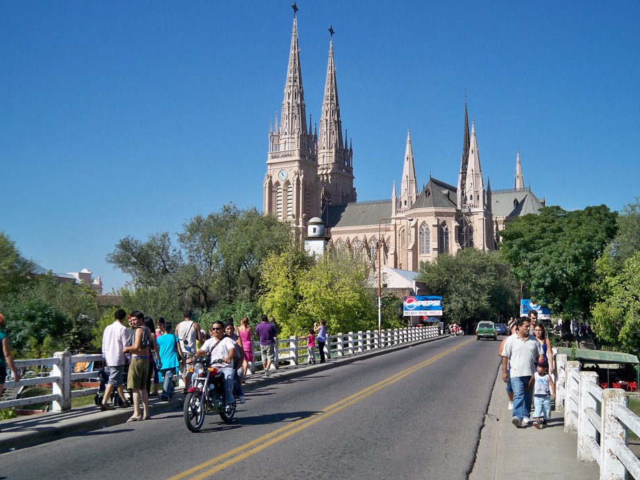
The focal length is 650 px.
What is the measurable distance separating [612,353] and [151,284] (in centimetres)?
4930

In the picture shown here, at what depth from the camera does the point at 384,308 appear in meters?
49.5

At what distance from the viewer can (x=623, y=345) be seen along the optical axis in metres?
36.6

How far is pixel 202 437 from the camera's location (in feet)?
30.7

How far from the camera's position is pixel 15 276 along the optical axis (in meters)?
63.6

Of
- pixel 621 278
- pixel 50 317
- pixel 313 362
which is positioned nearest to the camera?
pixel 313 362

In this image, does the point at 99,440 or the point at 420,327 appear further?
the point at 420,327

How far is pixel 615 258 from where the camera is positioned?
5147 cm

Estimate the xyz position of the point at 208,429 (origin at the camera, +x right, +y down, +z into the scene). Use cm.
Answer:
(-174, 296, 1016)

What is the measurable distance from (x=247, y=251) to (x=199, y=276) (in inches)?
208

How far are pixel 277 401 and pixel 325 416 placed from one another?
263cm

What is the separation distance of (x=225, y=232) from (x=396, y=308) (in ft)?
63.3

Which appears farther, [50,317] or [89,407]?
[50,317]

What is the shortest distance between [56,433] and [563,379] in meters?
8.43

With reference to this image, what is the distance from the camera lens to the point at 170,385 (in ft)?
42.1

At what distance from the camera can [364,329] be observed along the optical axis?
141 feet

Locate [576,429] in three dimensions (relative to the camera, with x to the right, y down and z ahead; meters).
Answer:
(3.74, 2.76, 9.47)

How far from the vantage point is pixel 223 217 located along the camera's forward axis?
6800 cm

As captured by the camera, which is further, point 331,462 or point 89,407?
point 89,407

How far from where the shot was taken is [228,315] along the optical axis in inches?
2074

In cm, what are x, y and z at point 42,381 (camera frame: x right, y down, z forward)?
(-457, 232, 1065)

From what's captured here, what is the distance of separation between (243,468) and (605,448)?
384 centimetres

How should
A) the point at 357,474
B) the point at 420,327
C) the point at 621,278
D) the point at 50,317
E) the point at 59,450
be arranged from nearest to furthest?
the point at 357,474, the point at 59,450, the point at 621,278, the point at 50,317, the point at 420,327
